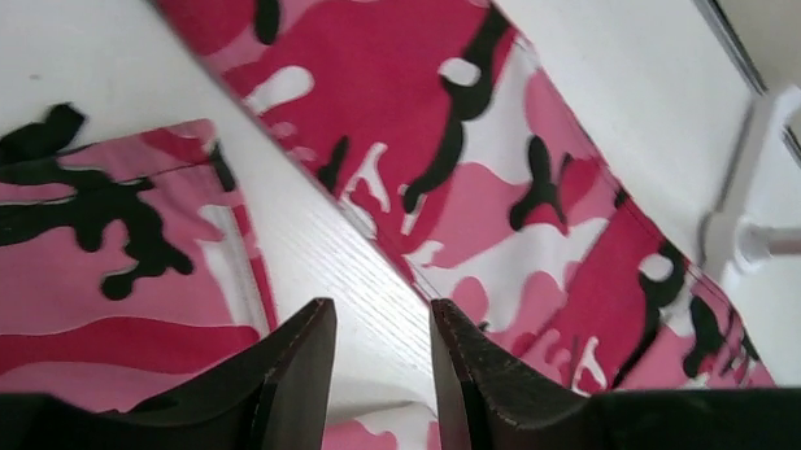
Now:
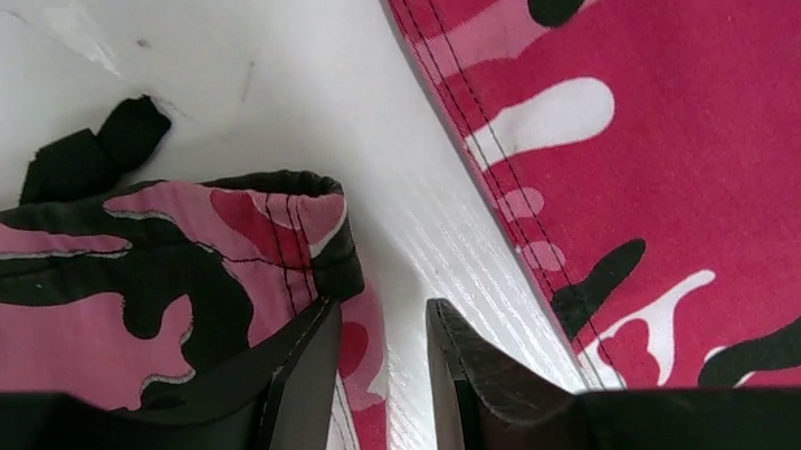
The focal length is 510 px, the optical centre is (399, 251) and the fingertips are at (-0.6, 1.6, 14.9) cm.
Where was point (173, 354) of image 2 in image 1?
[118, 255]
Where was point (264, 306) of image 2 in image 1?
[170, 212]
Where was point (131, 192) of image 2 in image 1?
[73, 152]
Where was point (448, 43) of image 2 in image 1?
[220, 56]
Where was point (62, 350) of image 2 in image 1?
[33, 270]
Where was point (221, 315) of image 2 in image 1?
[144, 225]
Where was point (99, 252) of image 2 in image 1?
[50, 200]
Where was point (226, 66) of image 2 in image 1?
[94, 84]
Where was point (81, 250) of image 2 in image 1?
[38, 200]
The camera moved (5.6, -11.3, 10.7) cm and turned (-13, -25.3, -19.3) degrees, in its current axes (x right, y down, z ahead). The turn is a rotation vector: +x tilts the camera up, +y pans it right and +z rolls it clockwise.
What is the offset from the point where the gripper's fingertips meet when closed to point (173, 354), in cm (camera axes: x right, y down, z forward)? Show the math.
In image 1: (118, 255)
Lens distortion: small
Without the rotation = (118, 255) rotated by (13, 25.3, 19.3) degrees = (391, 94)
Shift in y = 94 - 354 = -260 px
Pixels from centre = 94 - 251 = -157 px
Depth = (focal length · move down - pixels from centre · move ahead) / shift = (510 · (-11.3) - (-157) · 10.7) / (-260) = (-5763 - (-1679.9)) / (-260) = -4083.1 / (-260) = 15.7 cm
Right of the camera = (x - centre x) · depth / focal length = (173 - 399) · 15.7 / 510 = -7.0 cm
Down from the camera = (y - centre y) · depth / focal length = (354 - 251) · 15.7 / 510 = 3.2 cm
Offset = (right, down, depth) - fingertips = (-7.0, 3.2, 15.7) - (-0.6, 1.6, 14.9) = (-6.4, 1.6, 0.8) cm
Between the fingers? no
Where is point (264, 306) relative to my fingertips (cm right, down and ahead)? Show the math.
In image 1: (170, 212)
Lens distortion: small
Without the rotation = (170, 212) rotated by (13, 25.3, 19.3) degrees = (444, 65)
Shift in y = 65 - 306 = -241 px
Pixels from centre = 65 - 251 = -186 px
Depth = (focal length · move down - pixels from centre · move ahead) / shift = (510 · (-11.3) - (-186) · 10.7) / (-241) = (-5763 - (-1990.2)) / (-241) = -3772.8 / (-241) = 15.7 cm
Right of the camera = (x - centre x) · depth / focal length = (264 - 399) · 15.7 / 510 = -4.2 cm
Down from the camera = (y - centre y) · depth / focal length = (306 - 251) · 15.7 / 510 = 1.7 cm
Offset = (right, down, depth) - fingertips = (-4.2, 1.7, 15.7) - (-0.6, 1.6, 14.9) = (-3.6, 0.1, 0.8) cm
Between the fingers? maybe
